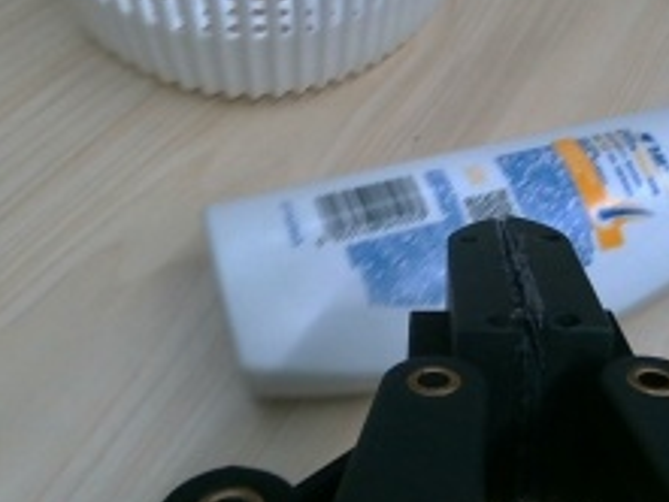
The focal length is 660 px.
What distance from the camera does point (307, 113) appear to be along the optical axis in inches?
8.91

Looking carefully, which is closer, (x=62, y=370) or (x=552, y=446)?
(x=552, y=446)

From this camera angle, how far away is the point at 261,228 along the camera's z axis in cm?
16.2

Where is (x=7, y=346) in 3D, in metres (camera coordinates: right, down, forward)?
(-0.083, 0.024, 0.187)

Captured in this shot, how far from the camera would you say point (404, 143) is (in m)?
0.221

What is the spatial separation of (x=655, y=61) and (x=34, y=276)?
22.9cm

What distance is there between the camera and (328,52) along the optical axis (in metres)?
0.210

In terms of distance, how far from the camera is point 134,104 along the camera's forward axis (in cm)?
22.7

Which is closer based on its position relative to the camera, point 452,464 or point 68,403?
point 452,464

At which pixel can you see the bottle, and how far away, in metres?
[382,231], 0.161 metres

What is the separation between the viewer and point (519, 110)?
22.9cm

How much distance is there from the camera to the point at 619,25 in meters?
0.253

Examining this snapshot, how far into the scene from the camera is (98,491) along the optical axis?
169 millimetres

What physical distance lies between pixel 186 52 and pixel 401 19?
7.0 cm

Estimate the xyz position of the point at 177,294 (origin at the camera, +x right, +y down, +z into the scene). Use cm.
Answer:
(-4.3, 1.2, 19.4)

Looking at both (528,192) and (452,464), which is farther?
(528,192)

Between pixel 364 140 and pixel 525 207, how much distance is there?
0.238 feet

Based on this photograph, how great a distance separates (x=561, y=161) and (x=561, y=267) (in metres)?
0.093
